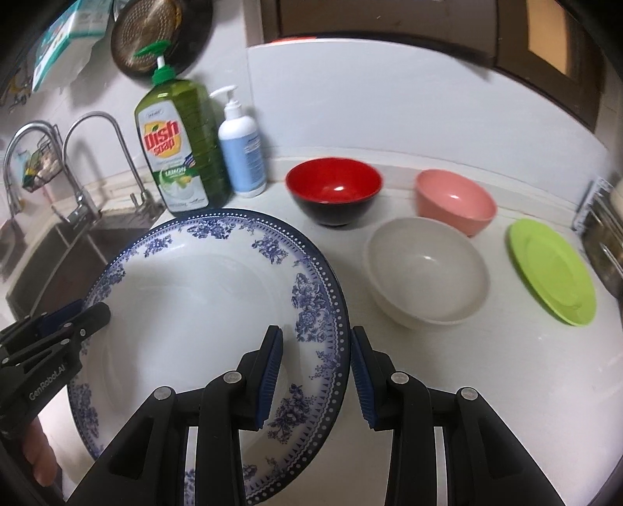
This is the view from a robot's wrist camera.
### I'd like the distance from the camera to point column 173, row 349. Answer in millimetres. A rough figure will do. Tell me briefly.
About 124 mm.

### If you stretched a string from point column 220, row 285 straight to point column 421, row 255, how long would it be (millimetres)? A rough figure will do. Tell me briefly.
Around 215 mm.

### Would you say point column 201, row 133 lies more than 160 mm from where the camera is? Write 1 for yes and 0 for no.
1

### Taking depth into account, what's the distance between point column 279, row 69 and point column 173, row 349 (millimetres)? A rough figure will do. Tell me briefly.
Approximately 374 mm.

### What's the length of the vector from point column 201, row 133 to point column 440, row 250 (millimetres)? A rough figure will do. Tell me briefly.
Somewhere around 341 mm.

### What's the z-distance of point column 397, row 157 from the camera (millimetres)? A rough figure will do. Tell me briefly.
349 mm, roughly.

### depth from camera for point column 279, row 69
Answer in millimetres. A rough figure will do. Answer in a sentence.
That's 263 mm.

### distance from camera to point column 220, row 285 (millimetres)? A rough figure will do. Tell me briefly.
150 mm.

